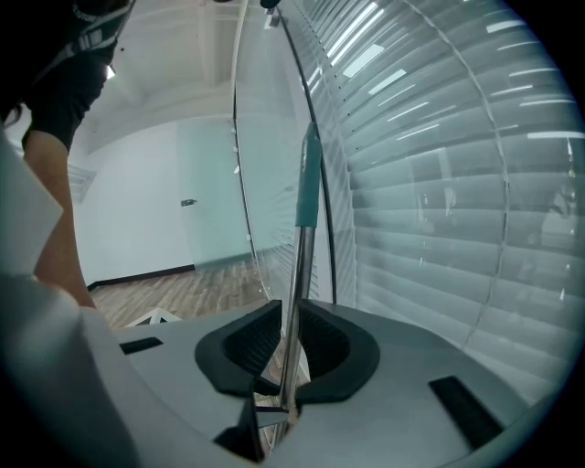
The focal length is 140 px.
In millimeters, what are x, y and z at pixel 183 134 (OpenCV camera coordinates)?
(-1850, -1657, 1697)

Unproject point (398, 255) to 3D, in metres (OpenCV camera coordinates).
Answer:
(0.111, 0.025, 0.122)

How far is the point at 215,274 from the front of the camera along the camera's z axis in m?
1.78

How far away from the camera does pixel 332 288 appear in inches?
7.33

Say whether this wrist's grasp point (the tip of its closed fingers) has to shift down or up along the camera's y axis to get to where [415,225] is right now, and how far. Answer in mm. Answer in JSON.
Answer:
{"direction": "up", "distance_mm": 59}

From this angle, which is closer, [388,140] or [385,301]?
[388,140]

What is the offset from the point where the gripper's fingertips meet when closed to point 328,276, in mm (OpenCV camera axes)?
(58, 9, 78)

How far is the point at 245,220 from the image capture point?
7.284 ft

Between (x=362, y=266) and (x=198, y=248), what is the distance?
7.941 ft

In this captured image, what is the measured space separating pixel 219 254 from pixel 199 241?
387 millimetres

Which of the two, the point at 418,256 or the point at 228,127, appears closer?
the point at 418,256

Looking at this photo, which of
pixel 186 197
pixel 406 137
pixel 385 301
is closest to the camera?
pixel 406 137

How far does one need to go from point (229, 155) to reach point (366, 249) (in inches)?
99.61

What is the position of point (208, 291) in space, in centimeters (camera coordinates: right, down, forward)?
(-91.9, 65.8, 133.0)

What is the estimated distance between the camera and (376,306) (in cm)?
15.7

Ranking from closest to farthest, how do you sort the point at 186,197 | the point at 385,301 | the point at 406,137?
the point at 406,137, the point at 385,301, the point at 186,197

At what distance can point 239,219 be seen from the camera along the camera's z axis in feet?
7.18

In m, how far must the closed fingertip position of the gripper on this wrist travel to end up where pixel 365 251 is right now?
0.12

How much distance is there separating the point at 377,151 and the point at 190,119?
10.174 ft

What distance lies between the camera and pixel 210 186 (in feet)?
6.48

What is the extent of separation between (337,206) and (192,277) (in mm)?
2290

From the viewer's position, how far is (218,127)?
1893 millimetres

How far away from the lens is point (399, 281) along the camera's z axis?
0.12 metres

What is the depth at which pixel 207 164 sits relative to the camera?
6.280 feet

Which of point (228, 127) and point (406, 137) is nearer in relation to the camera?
point (406, 137)

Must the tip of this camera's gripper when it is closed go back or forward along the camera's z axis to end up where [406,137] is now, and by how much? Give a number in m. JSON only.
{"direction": "back", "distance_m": 0.021}

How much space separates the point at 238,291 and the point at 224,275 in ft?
1.76
